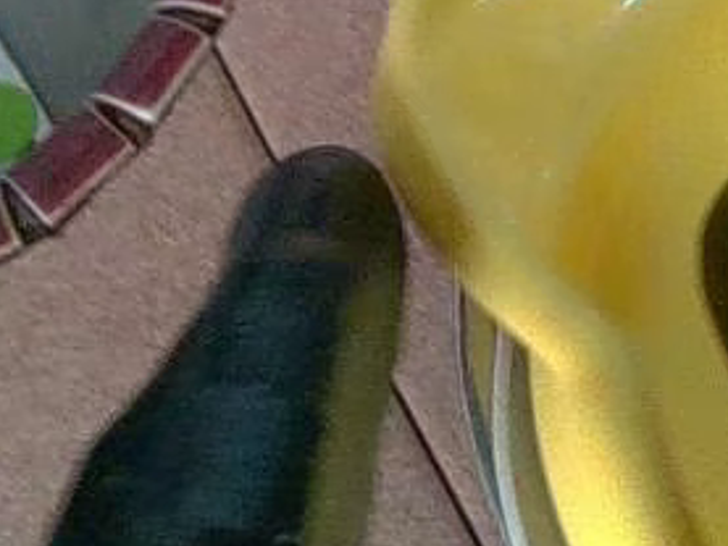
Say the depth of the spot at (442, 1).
10.6 cm
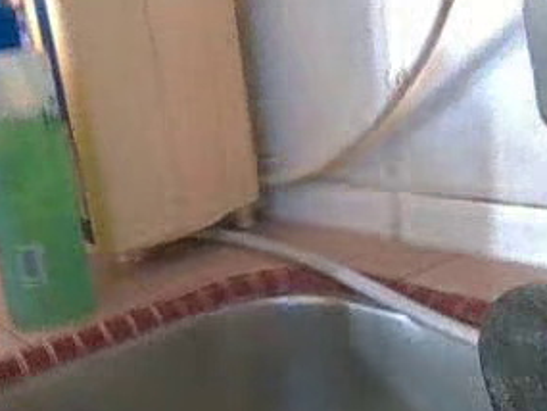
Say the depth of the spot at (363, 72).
55.8 cm
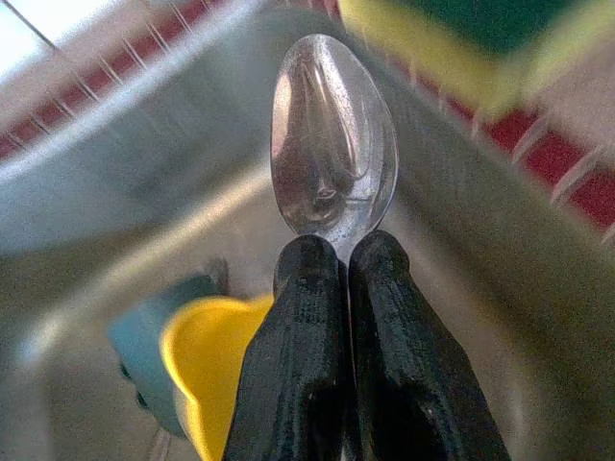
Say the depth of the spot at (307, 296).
7.1 cm
